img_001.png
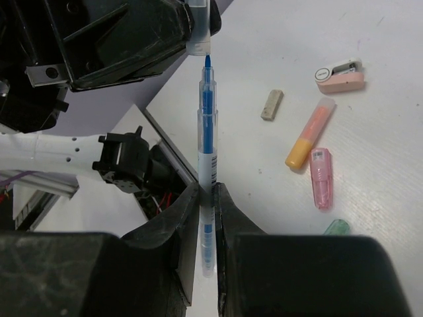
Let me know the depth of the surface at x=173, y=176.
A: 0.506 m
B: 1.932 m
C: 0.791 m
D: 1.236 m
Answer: A
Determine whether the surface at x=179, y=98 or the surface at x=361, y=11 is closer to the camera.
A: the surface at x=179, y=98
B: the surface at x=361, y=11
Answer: B
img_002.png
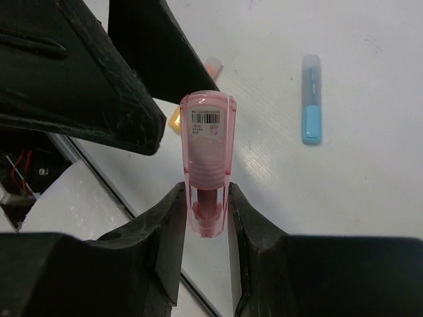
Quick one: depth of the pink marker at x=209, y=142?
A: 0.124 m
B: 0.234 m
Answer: A
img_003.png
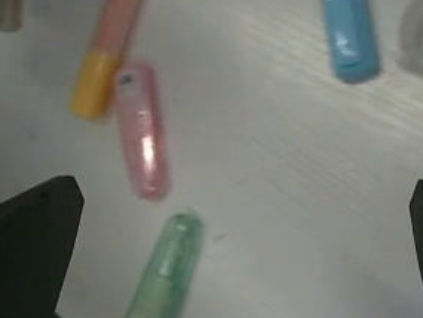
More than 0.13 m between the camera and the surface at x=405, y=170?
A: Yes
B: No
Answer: A
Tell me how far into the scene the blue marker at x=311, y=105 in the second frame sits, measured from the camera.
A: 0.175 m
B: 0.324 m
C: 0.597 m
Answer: B
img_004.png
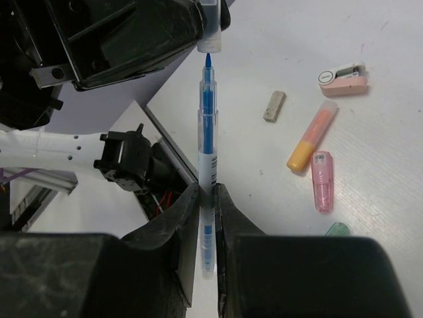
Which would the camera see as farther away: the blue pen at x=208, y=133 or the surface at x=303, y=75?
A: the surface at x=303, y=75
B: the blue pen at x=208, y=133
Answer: A
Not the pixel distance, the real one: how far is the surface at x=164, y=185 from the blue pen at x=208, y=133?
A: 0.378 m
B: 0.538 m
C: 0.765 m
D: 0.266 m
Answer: A
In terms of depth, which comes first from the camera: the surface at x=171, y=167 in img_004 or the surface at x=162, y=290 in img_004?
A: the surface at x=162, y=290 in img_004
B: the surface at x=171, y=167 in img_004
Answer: A
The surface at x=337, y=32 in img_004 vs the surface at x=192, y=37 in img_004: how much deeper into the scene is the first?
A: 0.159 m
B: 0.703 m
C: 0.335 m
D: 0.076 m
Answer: C
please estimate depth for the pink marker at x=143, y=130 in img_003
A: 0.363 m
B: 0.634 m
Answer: A
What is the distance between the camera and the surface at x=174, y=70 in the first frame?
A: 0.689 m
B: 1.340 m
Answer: A
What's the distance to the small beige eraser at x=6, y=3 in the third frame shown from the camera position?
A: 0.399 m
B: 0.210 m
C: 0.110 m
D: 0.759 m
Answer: A
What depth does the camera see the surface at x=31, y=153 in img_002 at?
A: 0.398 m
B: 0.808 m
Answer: A
